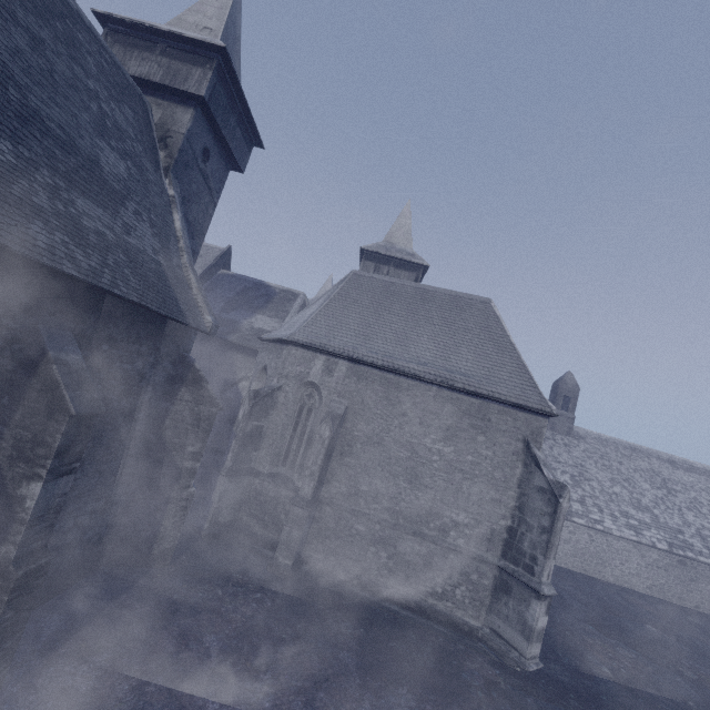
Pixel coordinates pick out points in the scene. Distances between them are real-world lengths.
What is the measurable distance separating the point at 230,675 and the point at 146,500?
488 cm

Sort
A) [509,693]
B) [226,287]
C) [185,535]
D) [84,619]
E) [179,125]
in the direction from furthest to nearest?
[226,287]
[185,535]
[179,125]
[509,693]
[84,619]

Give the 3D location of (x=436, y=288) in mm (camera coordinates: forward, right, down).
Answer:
(16719, 3840, -3109)

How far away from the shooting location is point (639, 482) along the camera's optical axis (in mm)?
25422

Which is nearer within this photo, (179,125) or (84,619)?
(84,619)

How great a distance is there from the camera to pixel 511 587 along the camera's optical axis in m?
11.0

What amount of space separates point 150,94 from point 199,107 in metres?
1.56

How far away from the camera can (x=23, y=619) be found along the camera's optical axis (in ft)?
19.0

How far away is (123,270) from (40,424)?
3.27 m

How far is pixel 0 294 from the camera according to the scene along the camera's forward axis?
17.1 feet

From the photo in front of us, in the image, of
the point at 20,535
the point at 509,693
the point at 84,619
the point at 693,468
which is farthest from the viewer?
the point at 693,468

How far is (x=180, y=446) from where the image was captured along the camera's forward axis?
10336mm

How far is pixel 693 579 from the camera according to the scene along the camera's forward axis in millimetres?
21375

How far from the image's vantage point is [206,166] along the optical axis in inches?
504

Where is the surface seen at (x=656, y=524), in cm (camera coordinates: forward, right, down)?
(2280, 1934, 1086)

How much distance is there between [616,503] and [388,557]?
19976 mm

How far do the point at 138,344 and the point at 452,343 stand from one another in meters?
10.8

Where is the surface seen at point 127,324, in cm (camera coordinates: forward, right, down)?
(788, -506, -68)

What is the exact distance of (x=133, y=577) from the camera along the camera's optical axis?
953cm

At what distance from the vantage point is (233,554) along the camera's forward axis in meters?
12.1

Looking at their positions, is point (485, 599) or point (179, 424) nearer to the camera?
point (179, 424)

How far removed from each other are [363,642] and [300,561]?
3482 mm

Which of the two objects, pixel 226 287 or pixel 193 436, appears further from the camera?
pixel 226 287
